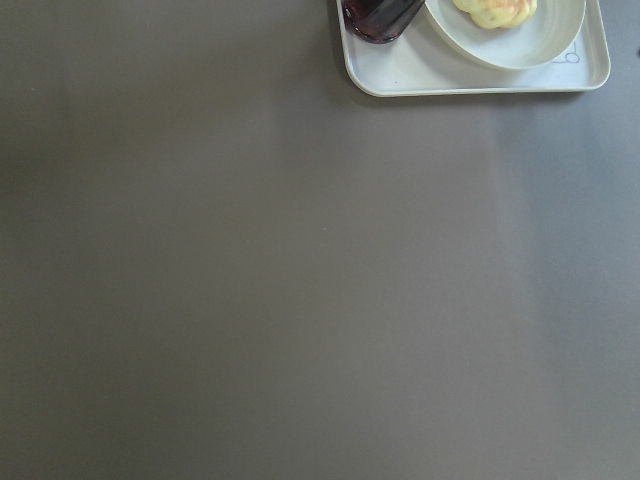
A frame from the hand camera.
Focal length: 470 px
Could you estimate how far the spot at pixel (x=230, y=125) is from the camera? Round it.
16 in.
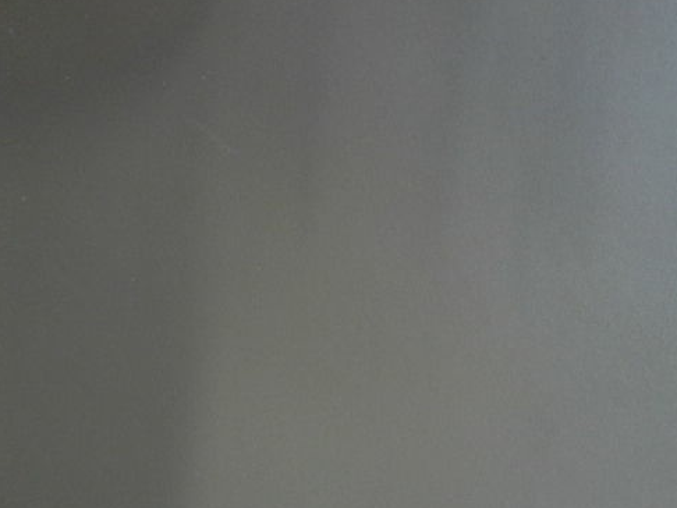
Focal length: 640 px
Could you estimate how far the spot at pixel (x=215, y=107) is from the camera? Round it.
11 in.
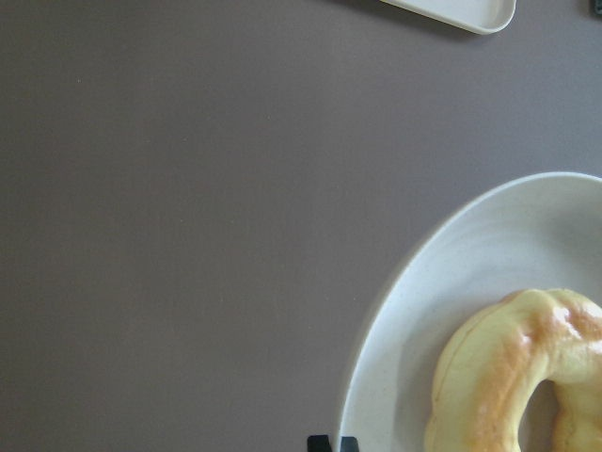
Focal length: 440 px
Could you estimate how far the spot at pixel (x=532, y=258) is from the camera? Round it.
8 in.
